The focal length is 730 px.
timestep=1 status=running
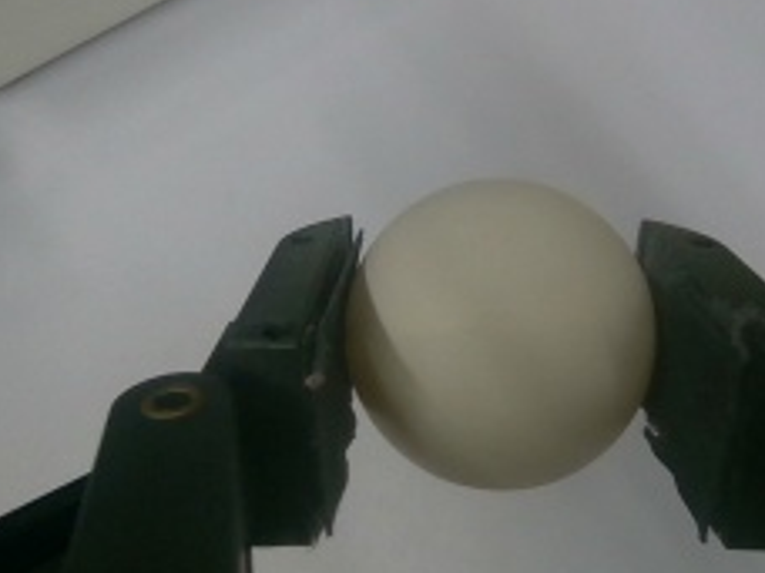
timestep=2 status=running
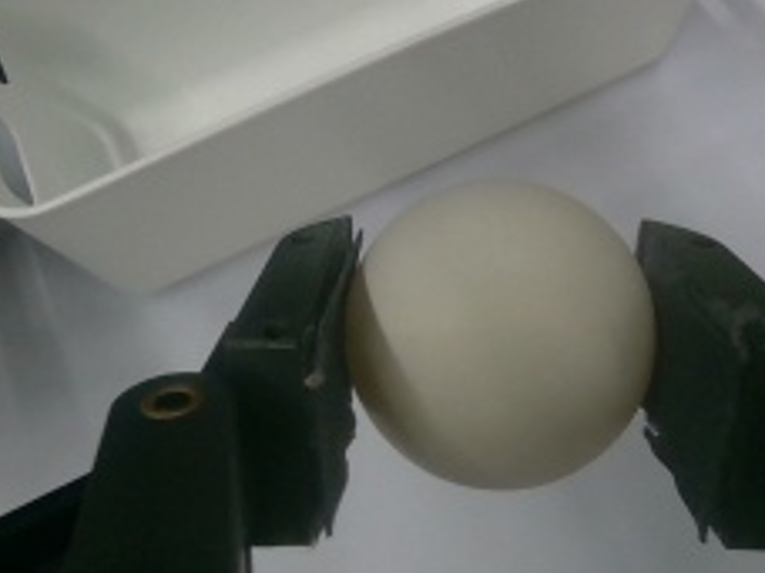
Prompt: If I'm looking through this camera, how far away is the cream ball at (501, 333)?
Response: 84 millimetres

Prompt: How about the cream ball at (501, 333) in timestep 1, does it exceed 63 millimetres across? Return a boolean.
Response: false

